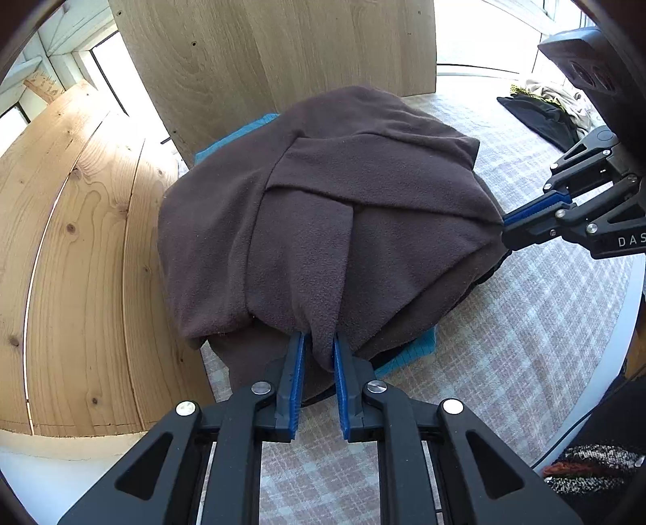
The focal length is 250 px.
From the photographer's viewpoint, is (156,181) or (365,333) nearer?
(365,333)

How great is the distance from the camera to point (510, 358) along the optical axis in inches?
7.74

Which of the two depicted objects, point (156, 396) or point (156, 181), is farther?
point (156, 181)

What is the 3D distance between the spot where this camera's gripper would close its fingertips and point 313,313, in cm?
2.1

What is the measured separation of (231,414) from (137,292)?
0.19 meters

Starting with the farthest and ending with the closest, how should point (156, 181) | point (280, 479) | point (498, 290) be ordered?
point (156, 181) → point (498, 290) → point (280, 479)

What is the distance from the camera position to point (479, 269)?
0.460ft

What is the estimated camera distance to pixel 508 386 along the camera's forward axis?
18.4 cm

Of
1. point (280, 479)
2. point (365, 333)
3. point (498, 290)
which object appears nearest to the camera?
point (365, 333)

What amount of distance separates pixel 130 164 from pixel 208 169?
19.1 centimetres

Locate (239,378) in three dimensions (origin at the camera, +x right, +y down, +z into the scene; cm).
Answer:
(-4.7, 6.1, 13.1)

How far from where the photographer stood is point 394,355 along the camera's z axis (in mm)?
164

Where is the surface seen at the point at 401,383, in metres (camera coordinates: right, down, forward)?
(0.075, 0.100, 0.206)

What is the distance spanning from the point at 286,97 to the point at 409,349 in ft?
1.29

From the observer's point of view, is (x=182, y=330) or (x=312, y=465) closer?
(x=182, y=330)

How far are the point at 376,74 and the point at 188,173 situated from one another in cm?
39.1

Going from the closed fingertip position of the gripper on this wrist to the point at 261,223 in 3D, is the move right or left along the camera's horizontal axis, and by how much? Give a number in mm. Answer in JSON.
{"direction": "left", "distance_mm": 36}

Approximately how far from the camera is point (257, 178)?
157 millimetres

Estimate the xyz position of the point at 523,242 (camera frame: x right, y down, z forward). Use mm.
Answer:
(125, -20, 114)

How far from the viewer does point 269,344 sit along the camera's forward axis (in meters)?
0.13

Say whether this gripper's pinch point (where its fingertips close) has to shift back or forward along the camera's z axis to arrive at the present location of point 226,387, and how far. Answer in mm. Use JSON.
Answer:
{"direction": "forward", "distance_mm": 88}

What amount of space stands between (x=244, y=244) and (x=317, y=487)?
0.23 m

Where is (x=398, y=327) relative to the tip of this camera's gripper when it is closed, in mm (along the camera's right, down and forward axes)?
(47, -4, 9)

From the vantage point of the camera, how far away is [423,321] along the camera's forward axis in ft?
0.46

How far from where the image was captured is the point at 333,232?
135 millimetres

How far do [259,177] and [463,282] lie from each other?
15.2 cm

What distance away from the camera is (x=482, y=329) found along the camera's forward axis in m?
0.21
